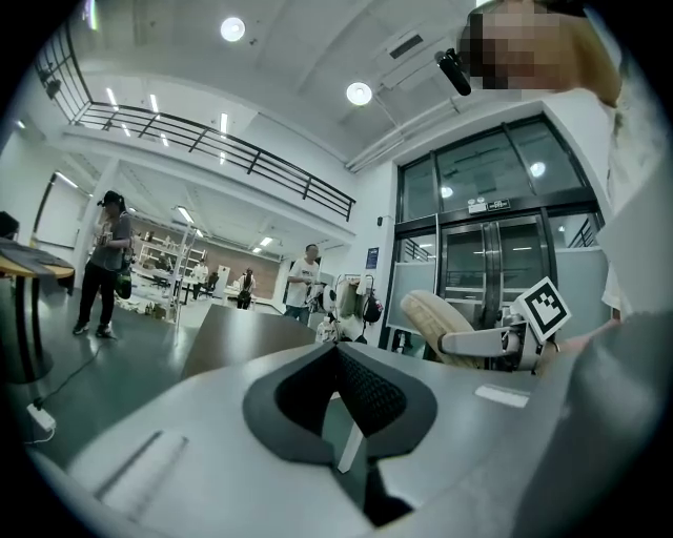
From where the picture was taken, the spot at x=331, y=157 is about 4.1 metres away.
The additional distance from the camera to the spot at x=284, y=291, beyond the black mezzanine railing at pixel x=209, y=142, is 4.4 metres.
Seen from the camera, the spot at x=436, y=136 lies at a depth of 2.6 metres.
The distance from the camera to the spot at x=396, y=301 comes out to 3.0 metres.
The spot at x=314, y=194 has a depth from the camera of 3.7 metres.
